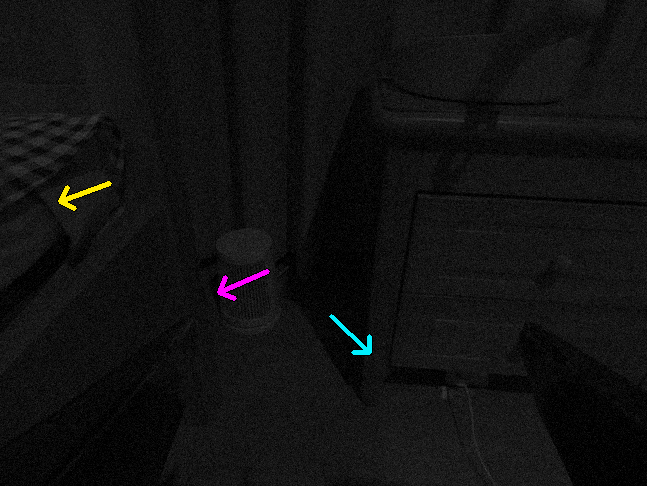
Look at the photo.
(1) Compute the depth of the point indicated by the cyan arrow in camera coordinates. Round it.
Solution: 60 cm, roughly.
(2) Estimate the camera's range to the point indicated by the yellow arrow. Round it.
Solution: 30 cm, roughly.
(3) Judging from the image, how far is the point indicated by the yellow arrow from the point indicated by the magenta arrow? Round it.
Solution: About 56 cm, straight-line.
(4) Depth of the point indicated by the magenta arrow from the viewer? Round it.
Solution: 85 cm.
